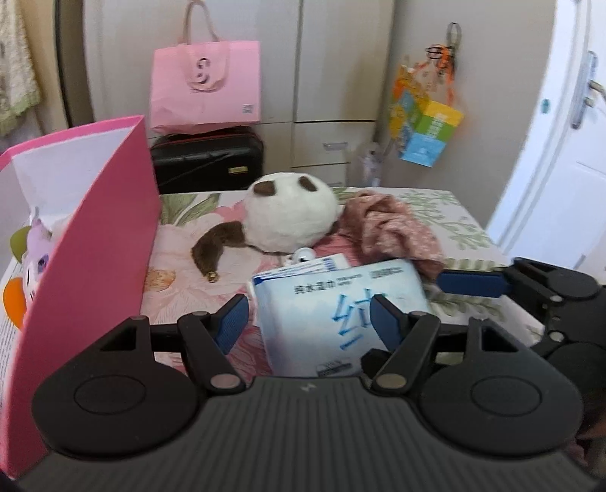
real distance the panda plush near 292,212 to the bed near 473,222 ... 26 centimetres.
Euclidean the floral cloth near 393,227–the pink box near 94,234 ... 20 centimetres.
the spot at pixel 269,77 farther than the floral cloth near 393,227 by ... 61 centimetres.
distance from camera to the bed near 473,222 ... 33 centimetres.
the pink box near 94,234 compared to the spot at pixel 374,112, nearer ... The pink box near 94,234.
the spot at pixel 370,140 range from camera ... 110 centimetres.
